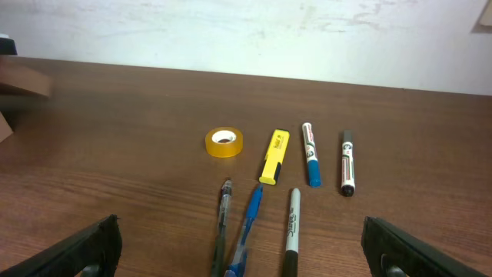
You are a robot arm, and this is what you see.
> The distance from the gripper fingertips to the yellow tape roll near 224,137 is what? Reply in plain English.
Distance from the fingertips to the yellow tape roll near 224,137: 0.293 m.
> The distance from the gripper fingertips to the yellow highlighter near 277,147 is what? Reply in plain English.
Distance from the fingertips to the yellow highlighter near 277,147: 0.278 m.
> The distance from the gripper fingertips to the blue-capped marker near 311,156 is what? Reply in plain English.
Distance from the fingertips to the blue-capped marker near 311,156: 0.272 m.
